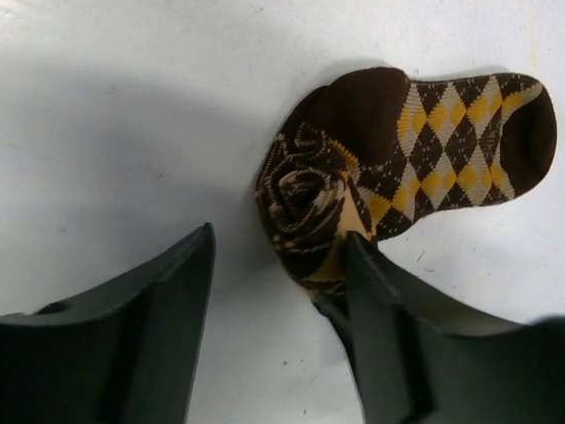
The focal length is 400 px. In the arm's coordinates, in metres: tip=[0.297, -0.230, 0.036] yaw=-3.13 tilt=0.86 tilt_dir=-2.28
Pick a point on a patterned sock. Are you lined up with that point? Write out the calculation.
Patterned sock: at (383, 149)
Spot straight below the gripper: (267, 231)
Error right in the image ≈ 0.064 m
Error up in the image ≈ 0.026 m
Image right, in the arm's axes = (cos(yaw), sin(yaw)) = (cos(-3.13), sin(-3.13)) = (-1.000, -0.012)
Image up, in the arm's axes = (-sin(yaw), cos(yaw)) = (0.012, -1.000)
Move = error right · image right + error up · image up = 0.064 · (-1.000, -0.012) + 0.026 · (0.012, -1.000) = (-0.064, -0.027) m
Target = tip + move = (0.297, -0.230) + (-0.064, -0.027) = (0.233, -0.257) m
Length of the move = √((-0.064)² + (-0.027)²) = 0.069 m
Lined up (within 0.02 m)? 0.069 ≥ 0.02, so no
